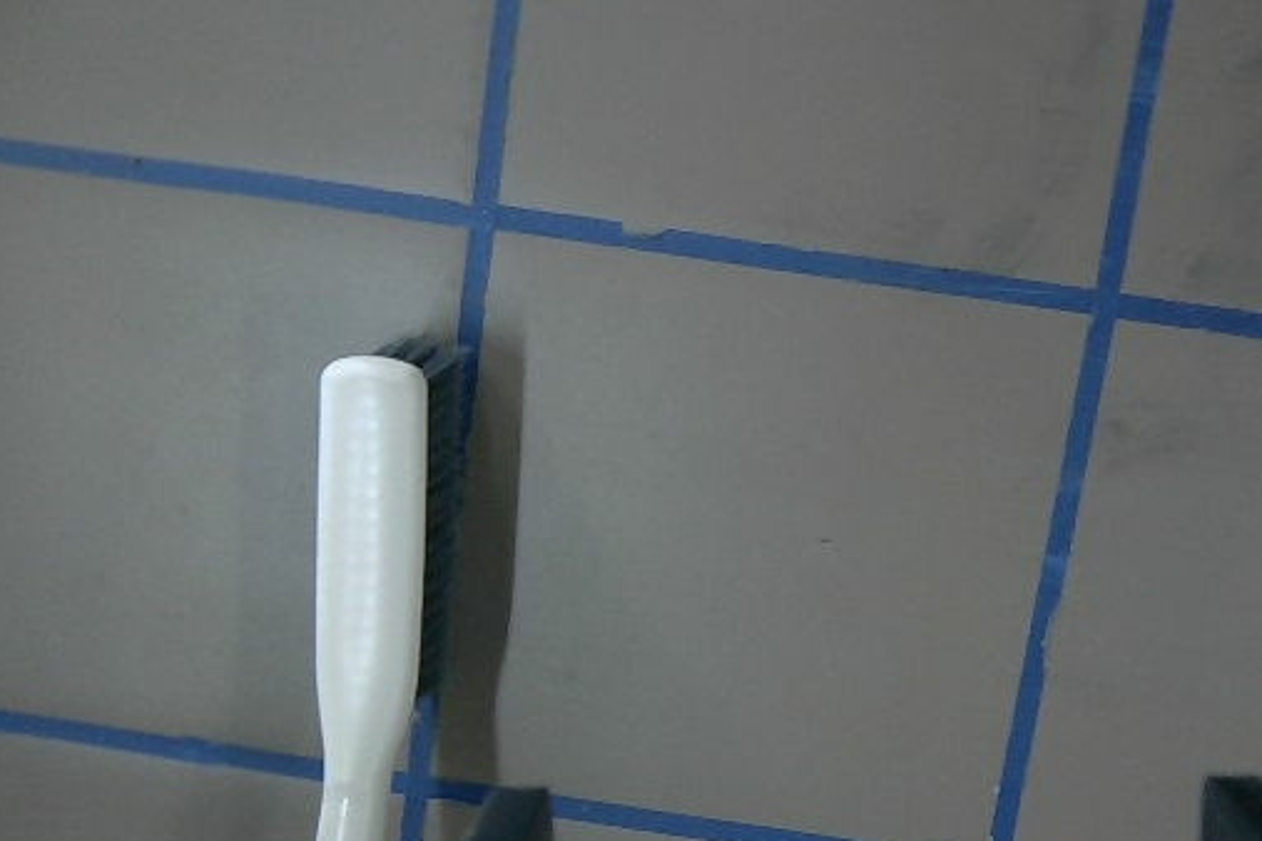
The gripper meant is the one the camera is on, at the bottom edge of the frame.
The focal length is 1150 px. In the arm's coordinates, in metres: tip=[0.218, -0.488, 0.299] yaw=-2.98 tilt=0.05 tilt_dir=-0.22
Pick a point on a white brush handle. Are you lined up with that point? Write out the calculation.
White brush handle: pixel (374, 396)
Going straight down, the gripper lands at: (853, 487)
Offset right in the image ≈ -0.167 m
Offset up in the image ≈ 0.043 m
Image right, in the arm's axes = (cos(yaw), sin(yaw)) = (cos(-2.98), sin(-2.98)) = (-0.987, -0.161)
Image up, in the arm's axes = (-sin(yaw), cos(yaw)) = (0.161, -0.987)
Move = offset right × image right + offset up × image up = -0.167 × (-0.987, -0.161) + 0.043 × (0.161, -0.987) = (0.172, -0.016) m
New position = tip + move = (0.218, -0.488) + (0.172, -0.016) = (0.390, -0.504) m
Distance to move = √(0.172² + (-0.016)²) = 0.173 m
Lined up (within 0.02 m)? 0.173 ≥ 0.02, so no
